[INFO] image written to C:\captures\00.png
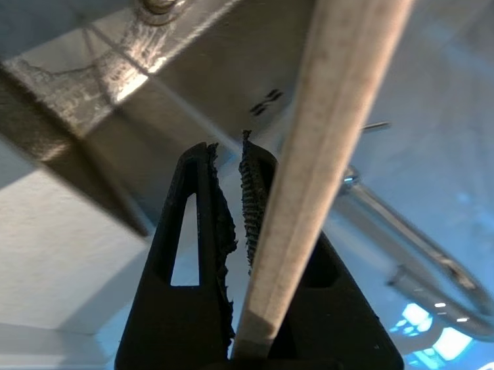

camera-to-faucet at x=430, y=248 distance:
54.8 cm
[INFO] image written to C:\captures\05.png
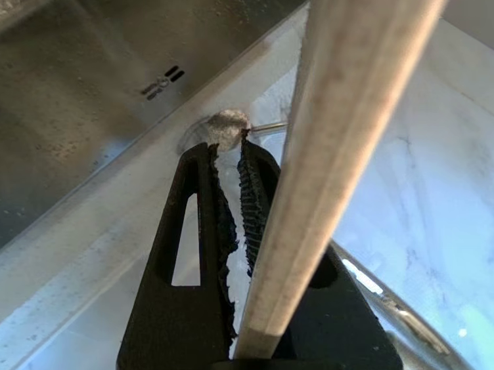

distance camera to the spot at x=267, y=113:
51.2 cm
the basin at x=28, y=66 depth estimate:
39.9 cm
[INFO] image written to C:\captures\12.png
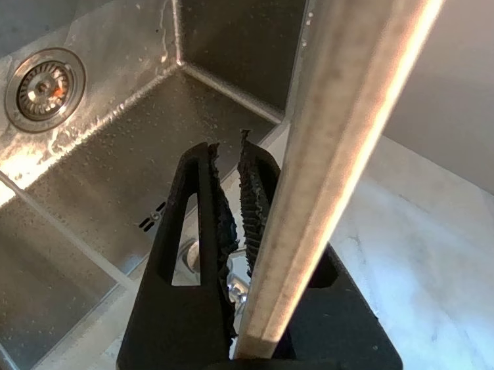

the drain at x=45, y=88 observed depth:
49.4 cm
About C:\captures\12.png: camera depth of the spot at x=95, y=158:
58.2 cm
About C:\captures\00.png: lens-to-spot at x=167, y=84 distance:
63.0 cm
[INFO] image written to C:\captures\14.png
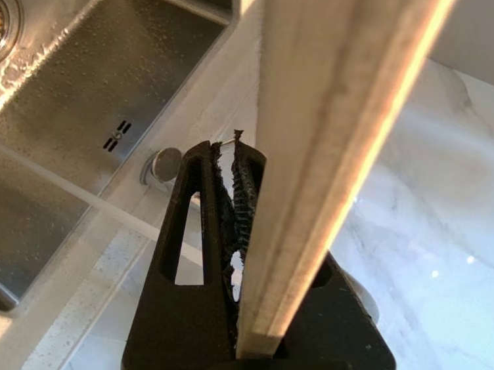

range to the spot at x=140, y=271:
57.1 cm
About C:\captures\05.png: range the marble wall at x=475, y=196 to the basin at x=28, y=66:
51.7 cm
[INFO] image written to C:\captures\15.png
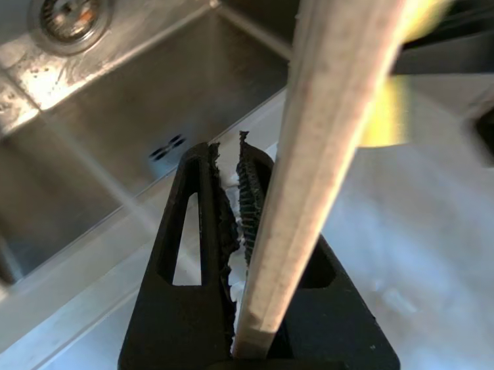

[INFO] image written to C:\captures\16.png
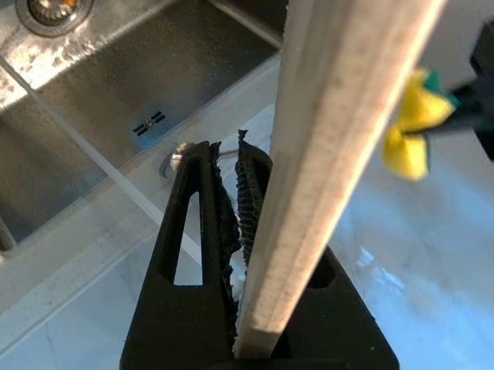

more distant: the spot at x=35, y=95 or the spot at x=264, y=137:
the spot at x=264, y=137
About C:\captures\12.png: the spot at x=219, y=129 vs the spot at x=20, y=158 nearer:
the spot at x=20, y=158
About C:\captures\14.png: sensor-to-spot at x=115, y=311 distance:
55.7 cm
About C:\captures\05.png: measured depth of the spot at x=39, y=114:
38.2 cm
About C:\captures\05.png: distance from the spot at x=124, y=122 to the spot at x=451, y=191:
38.3 cm
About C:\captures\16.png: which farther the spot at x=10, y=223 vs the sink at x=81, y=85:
the sink at x=81, y=85
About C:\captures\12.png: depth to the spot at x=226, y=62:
64.2 cm
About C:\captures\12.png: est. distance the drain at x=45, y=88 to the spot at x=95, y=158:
12.5 cm
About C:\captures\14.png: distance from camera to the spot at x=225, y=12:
62.3 cm
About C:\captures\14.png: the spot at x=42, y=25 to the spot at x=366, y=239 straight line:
54.1 cm
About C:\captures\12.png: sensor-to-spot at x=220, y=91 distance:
67.4 cm
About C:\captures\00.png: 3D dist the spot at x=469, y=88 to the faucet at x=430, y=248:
28.6 cm
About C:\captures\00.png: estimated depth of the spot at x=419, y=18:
67.8 cm
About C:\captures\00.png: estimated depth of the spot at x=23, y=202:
31.9 cm
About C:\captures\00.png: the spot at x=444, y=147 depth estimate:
65.4 cm
